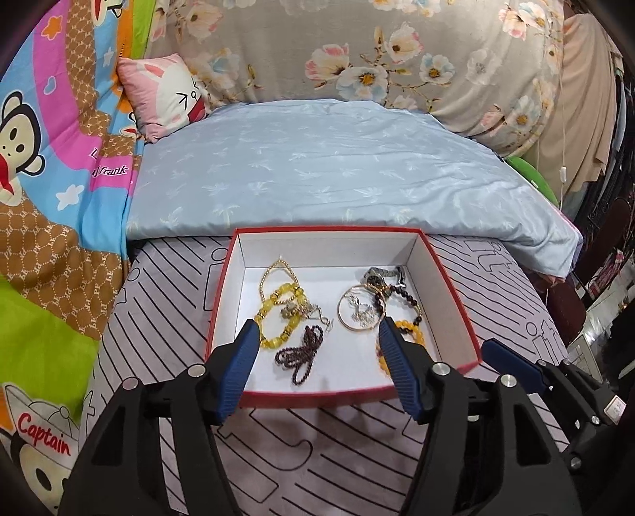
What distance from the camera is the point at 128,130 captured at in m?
0.45

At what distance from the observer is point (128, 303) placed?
0.25m

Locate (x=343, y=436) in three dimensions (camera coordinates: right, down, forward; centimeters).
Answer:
(2.3, 15.9, 17.5)

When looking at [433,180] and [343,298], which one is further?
[433,180]

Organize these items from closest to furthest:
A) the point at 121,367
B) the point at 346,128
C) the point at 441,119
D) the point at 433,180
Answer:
the point at 121,367 → the point at 433,180 → the point at 346,128 → the point at 441,119

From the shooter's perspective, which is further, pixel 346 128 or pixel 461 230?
pixel 346 128

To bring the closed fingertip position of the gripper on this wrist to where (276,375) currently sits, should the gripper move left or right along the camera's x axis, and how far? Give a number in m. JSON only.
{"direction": "left", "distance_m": 0.040}

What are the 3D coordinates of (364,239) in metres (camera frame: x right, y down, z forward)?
(0.057, -0.022, 0.295)

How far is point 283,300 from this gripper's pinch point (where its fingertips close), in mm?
154

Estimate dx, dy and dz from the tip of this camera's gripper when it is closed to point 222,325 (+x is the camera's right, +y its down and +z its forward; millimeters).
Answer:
(-86, 26, 71)

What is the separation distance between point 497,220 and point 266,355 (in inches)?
19.04

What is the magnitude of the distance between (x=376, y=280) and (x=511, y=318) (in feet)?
0.72

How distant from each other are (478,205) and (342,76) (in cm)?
78.4

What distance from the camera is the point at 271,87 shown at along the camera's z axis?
0.83 m

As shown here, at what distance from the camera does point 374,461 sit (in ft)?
0.51

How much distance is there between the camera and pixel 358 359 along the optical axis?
0.23 m

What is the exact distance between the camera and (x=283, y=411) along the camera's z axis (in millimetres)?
189

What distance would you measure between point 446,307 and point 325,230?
16.2 centimetres

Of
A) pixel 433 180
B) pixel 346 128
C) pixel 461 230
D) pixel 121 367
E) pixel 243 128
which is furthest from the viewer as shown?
pixel 346 128

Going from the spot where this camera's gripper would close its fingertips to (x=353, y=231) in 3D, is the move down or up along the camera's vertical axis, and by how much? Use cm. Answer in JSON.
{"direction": "up", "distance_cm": 6.6}

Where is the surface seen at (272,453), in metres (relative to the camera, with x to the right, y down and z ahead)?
(-0.039, 0.170, 0.160)

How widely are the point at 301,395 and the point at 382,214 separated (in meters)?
0.28

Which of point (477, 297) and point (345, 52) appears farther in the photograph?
point (345, 52)

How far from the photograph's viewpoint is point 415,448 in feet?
0.53

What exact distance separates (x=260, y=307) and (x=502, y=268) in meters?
0.39

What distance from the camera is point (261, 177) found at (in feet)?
1.36

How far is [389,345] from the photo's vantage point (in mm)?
104
